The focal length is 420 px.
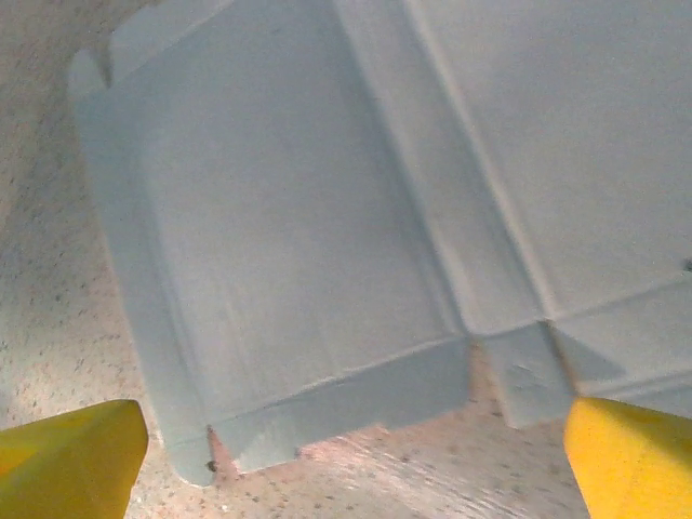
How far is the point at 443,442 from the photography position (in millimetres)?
168

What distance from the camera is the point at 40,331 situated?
27.8 cm

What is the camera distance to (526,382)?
15.6 cm

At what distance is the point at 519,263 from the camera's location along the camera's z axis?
15.8cm

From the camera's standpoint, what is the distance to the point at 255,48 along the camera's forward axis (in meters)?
0.210

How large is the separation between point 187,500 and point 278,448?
0.223 ft

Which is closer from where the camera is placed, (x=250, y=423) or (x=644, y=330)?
(x=644, y=330)

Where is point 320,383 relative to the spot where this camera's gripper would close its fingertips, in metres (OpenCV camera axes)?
(-0.014, 0.019, 0.098)

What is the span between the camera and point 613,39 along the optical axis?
14.6 cm

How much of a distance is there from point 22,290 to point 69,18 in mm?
183

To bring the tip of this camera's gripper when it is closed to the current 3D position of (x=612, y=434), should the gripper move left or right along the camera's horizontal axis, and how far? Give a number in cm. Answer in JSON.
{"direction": "right", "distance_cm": 4.8}

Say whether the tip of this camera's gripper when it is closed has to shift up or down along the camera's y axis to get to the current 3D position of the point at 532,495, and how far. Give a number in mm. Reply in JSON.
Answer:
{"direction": "down", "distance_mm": 51}

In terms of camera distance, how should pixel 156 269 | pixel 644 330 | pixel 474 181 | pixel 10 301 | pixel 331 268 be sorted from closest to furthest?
pixel 644 330, pixel 474 181, pixel 331 268, pixel 156 269, pixel 10 301

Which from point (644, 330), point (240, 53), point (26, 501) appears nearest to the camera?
point (26, 501)

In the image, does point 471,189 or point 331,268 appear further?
point 331,268

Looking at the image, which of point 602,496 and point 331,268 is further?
point 331,268

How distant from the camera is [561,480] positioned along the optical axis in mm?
150

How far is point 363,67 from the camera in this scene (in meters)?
0.186

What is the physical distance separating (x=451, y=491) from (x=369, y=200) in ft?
0.402

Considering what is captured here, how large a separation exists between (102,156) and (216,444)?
7.22 inches

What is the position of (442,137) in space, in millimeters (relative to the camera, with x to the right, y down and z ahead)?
(38, -51, 170)

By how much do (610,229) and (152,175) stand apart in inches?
8.84

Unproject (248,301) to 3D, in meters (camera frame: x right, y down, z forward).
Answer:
(-0.049, 0.018, 0.209)

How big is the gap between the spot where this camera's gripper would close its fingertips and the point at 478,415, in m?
0.088

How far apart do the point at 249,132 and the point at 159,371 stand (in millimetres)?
138

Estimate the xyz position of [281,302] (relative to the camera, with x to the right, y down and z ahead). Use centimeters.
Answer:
(-3.1, 1.8, 20.0)

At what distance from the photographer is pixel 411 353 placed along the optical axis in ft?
0.571
